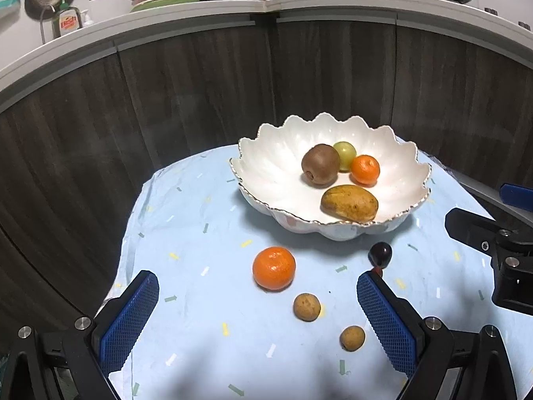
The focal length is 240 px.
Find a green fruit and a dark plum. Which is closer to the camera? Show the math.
Green fruit: at (346, 155), depth ≈ 36.6 cm
Dark plum: at (380, 253), depth ≈ 24.3 cm
Compare the depths: 24.3 < 36.6
Closer: dark plum
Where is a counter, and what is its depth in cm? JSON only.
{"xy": [300, 6], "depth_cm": 46.4}
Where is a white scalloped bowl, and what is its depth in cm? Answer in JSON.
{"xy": [261, 180], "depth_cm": 36.9}
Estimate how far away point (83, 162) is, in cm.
40.7
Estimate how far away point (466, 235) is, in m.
0.100
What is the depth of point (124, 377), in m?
0.167
